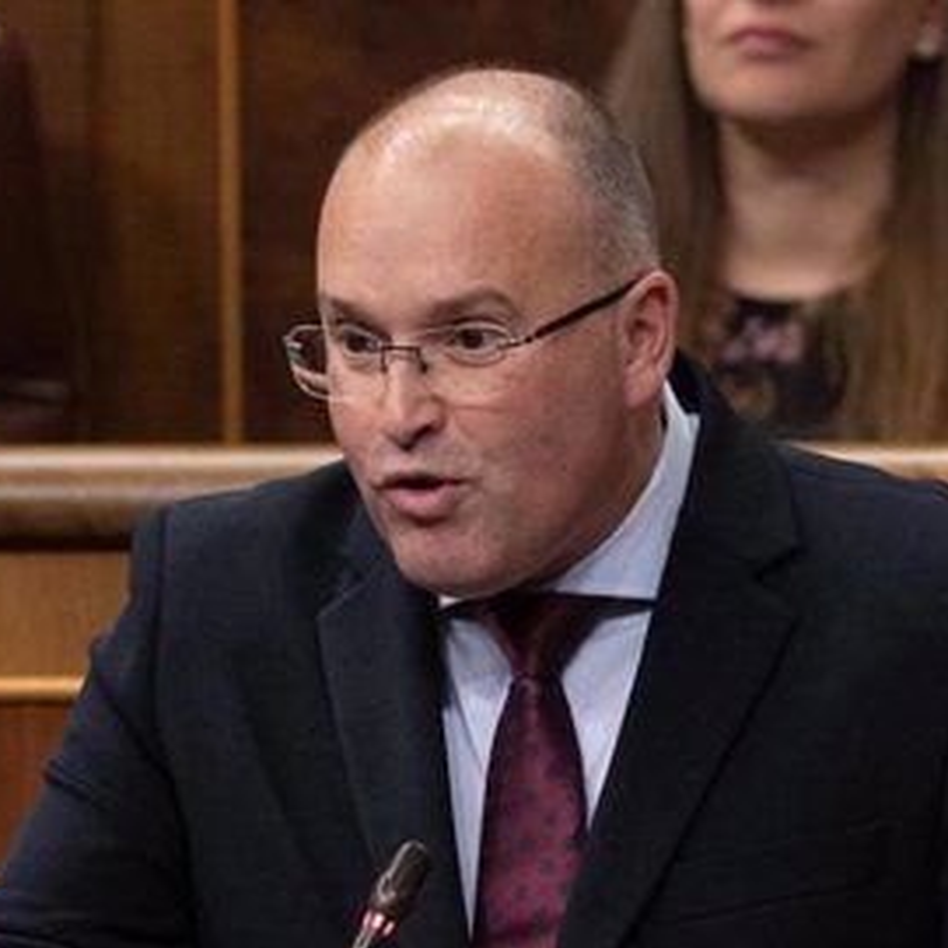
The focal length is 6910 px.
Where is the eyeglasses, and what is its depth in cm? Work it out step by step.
Location: (428, 351)
Edge pixels: (288, 365), (645, 274)
Apparent span = √((645 - 288)² + (365 - 274)²) = 368 px
Real span ≈ 16.6 cm
Depth = focal length × real span / apparent span = 6910 × 16.6 / 368 = 311.7 cm
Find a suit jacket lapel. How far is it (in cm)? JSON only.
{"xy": [676, 701], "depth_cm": 316.8}
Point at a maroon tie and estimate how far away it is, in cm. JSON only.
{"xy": [529, 816], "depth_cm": 318.7}
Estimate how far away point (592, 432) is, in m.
3.137
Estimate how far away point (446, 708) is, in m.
3.216
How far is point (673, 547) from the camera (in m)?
3.194
